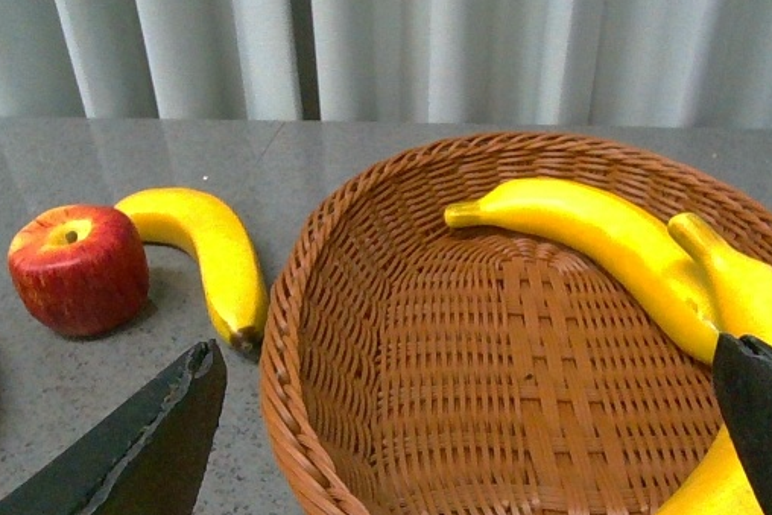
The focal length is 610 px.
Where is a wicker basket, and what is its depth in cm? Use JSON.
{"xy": [480, 407], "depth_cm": 27.7}
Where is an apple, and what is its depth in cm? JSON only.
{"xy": [78, 263], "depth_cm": 31.2}
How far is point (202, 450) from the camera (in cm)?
9.0
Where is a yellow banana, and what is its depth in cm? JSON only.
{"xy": [572, 213], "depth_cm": 36.8}
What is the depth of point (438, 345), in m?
0.314
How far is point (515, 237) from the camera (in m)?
0.402
